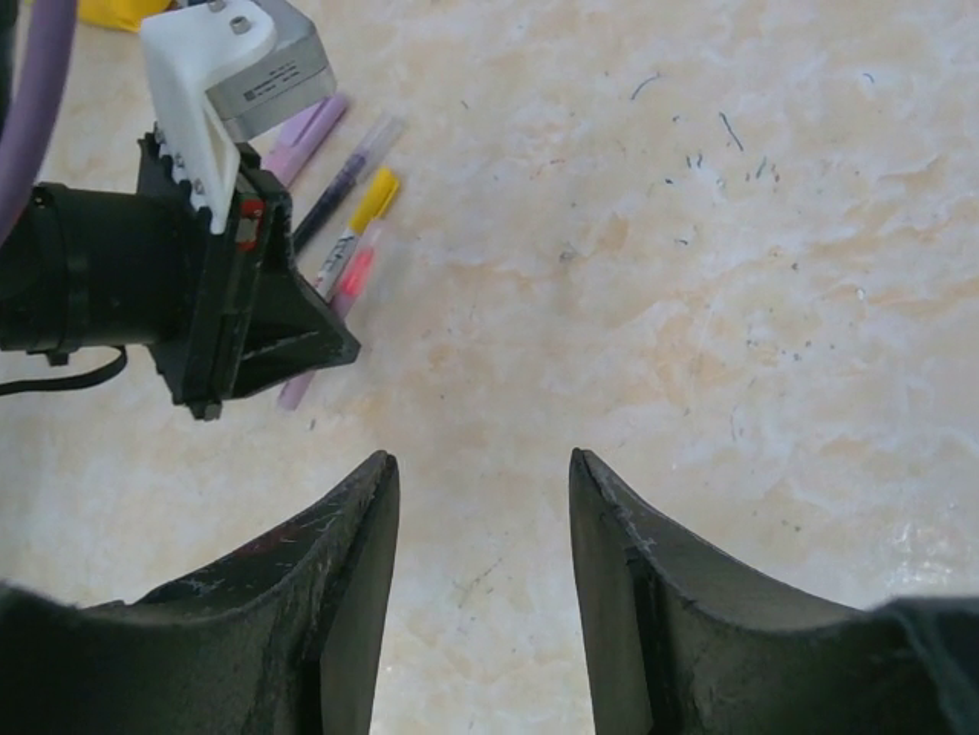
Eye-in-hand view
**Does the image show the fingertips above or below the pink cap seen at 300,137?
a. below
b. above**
a

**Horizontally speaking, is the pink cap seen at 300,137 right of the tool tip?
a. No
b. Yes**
a

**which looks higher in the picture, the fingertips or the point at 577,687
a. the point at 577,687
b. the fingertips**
b

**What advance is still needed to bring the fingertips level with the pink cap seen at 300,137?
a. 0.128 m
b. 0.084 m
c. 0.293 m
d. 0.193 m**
c

